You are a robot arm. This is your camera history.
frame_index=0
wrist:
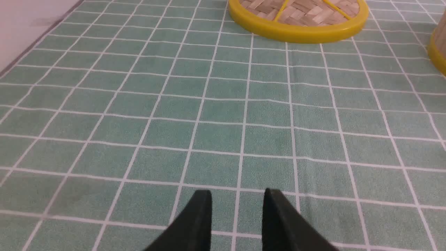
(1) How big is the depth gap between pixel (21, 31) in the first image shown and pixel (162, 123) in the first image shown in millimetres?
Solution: 115 mm
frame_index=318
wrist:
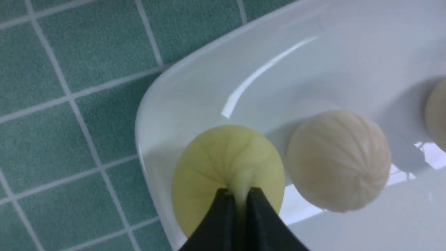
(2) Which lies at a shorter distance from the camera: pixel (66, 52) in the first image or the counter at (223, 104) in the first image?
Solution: the counter at (223, 104) in the first image
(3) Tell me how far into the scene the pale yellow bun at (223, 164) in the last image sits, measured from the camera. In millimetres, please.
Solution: 131 mm
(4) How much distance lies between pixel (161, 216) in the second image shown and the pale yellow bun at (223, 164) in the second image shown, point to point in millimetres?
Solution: 69 mm
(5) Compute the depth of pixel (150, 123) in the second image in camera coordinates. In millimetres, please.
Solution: 161 mm
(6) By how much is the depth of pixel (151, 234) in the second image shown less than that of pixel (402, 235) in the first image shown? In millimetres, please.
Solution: 50 mm
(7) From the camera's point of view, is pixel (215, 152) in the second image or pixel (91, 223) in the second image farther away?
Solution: pixel (91, 223) in the second image
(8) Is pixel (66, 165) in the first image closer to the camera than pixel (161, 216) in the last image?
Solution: no
